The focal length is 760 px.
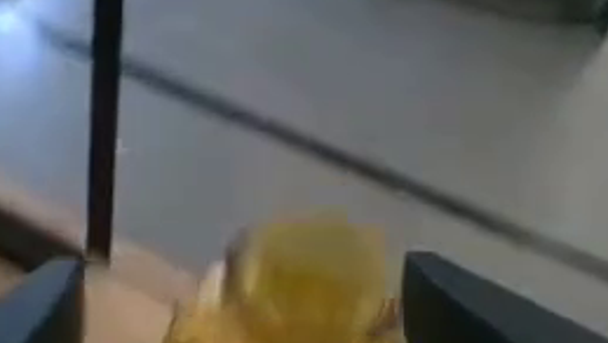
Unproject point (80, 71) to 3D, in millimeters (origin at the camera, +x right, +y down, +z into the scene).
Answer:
(-594, -266, 1961)

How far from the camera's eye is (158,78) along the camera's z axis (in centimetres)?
200.7

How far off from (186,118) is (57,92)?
0.340m

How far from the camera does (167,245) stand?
5.025 ft

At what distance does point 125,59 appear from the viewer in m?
2.043

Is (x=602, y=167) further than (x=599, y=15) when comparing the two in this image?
No

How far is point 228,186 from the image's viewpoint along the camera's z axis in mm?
1723

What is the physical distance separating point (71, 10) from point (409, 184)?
1117mm

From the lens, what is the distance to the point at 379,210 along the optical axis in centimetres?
177.9

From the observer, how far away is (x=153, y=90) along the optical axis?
6.402 ft

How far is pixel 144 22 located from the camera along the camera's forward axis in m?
2.210

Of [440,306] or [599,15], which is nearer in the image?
[440,306]

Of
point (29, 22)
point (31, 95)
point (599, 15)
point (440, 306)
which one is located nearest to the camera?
point (440, 306)

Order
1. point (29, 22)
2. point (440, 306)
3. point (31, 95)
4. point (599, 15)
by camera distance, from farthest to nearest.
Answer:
1. point (599, 15)
2. point (29, 22)
3. point (31, 95)
4. point (440, 306)

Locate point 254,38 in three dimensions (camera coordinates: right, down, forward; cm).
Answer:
(-15.3, -39.4, 226.4)

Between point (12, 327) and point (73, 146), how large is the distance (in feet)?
5.665

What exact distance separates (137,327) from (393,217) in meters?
1.527

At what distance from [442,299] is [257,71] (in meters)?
2.058

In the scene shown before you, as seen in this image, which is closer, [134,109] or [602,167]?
[134,109]

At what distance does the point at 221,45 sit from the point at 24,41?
1.844ft

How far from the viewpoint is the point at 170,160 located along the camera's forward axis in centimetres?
174.4

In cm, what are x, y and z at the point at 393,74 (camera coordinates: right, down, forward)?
(24.5, -28.2, 226.9)

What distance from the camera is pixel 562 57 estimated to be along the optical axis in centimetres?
258.4
